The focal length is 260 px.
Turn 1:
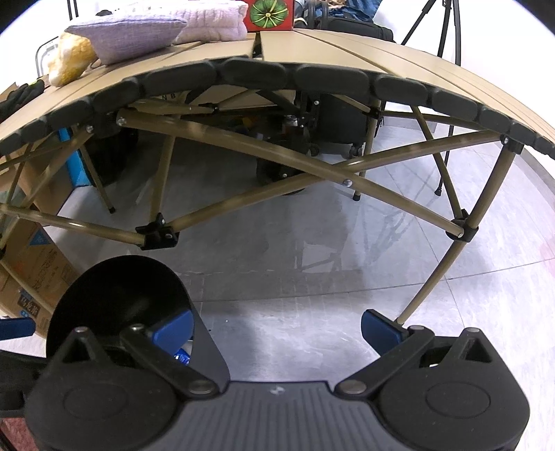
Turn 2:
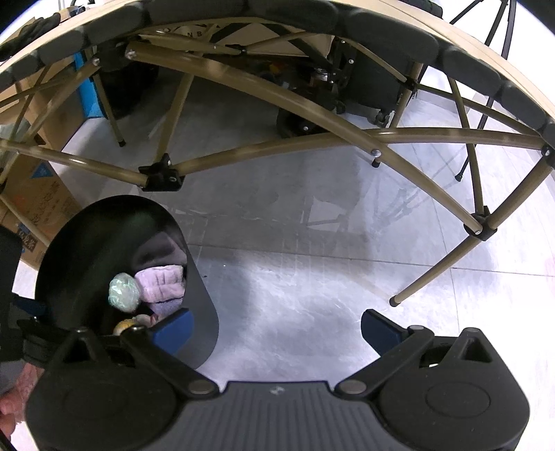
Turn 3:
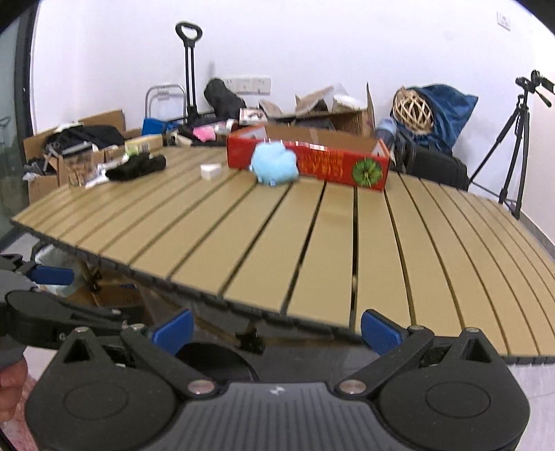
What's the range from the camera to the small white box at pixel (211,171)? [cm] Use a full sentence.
In camera coordinates, the small white box at pixel (211,171) has a depth of 47.0 cm.
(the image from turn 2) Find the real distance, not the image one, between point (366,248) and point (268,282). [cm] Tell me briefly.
Point (366,248) and point (268,282) are 24.4 cm apart.
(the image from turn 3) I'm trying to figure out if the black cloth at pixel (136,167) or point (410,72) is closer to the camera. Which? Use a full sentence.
Weighing the black cloth at pixel (136,167) against point (410,72) for camera distance, the nearer is the black cloth at pixel (136,167).
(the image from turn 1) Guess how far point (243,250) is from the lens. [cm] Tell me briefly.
In camera coordinates, point (243,250) has a depth of 65.4 cm.
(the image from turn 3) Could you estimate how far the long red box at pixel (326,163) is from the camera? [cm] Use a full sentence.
From where the picture was taken, the long red box at pixel (326,163) is about 46.6 cm away.
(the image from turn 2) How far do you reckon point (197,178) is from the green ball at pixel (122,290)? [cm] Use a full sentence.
The segment joining point (197,178) and the green ball at pixel (122,290) has a length of 37.1 cm.
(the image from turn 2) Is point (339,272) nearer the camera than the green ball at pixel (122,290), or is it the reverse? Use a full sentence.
Looking at point (339,272) and the green ball at pixel (122,290), the camera sits closer to the green ball at pixel (122,290).
